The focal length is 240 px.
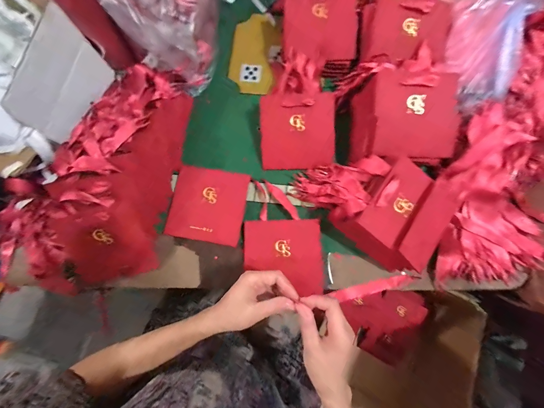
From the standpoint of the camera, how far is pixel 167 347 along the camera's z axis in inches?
13.23

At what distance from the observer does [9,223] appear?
46.6 cm

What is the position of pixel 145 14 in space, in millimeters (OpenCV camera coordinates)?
(-213, -321, 403)

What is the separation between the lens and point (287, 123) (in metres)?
0.461

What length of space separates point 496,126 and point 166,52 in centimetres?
61.3

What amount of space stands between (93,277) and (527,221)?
0.796 metres

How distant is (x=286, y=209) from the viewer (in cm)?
46.2

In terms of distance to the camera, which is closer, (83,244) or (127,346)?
(127,346)

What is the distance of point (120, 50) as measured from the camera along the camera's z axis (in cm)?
52.3

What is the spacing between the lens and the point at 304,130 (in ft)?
1.527

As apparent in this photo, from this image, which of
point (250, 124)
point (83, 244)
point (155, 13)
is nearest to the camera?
point (155, 13)

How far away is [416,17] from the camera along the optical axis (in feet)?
1.475

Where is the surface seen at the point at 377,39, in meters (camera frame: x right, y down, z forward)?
(0.201, -0.314, 0.454)

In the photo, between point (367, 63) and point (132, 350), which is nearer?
point (132, 350)

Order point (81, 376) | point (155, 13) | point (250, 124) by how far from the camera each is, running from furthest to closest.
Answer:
point (250, 124)
point (155, 13)
point (81, 376)

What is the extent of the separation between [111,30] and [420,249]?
70.0 cm

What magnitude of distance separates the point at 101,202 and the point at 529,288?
0.753m

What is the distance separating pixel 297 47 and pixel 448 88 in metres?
0.281

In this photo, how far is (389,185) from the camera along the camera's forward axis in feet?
1.203

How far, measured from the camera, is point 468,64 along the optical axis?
1.405 feet

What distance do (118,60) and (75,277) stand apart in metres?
0.471

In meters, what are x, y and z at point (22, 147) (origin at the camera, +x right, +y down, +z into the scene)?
(-0.396, -0.090, 0.380)

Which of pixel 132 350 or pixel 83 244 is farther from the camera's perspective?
pixel 83 244
